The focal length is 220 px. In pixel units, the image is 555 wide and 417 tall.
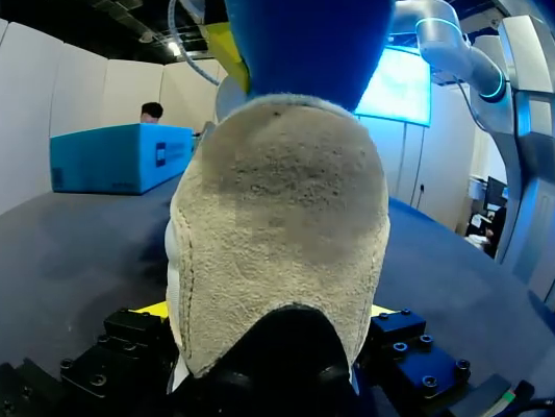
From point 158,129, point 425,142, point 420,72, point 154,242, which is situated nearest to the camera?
point 154,242

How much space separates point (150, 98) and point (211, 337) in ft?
9.678

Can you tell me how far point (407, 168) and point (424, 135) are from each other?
0.457 m

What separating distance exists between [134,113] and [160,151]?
2332 millimetres

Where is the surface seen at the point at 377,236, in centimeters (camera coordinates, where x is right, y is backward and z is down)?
(3.2, -6.4, 0.8)

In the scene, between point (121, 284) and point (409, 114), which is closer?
point (121, 284)

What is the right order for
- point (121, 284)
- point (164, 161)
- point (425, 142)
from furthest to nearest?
point (425, 142)
point (164, 161)
point (121, 284)

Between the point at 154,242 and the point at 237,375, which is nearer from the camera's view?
the point at 237,375

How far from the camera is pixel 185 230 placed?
0.193ft

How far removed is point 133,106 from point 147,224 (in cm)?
259.9

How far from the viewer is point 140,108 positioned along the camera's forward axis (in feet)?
6.784

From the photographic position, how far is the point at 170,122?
233.2 cm

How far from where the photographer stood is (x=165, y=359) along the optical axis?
6.2 centimetres

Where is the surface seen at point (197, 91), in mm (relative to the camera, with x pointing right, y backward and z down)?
(-934, -2237, -1409)

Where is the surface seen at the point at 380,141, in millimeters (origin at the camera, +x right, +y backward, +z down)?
(1074, -2039, -700)

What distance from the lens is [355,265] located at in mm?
62

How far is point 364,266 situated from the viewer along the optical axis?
0.206 feet

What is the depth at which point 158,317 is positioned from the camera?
67 millimetres

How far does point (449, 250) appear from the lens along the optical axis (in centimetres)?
26.7

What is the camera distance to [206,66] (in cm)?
215.7

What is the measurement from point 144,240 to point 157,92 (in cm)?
285.0

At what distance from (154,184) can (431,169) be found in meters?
2.643

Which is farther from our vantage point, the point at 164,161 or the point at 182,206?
the point at 164,161
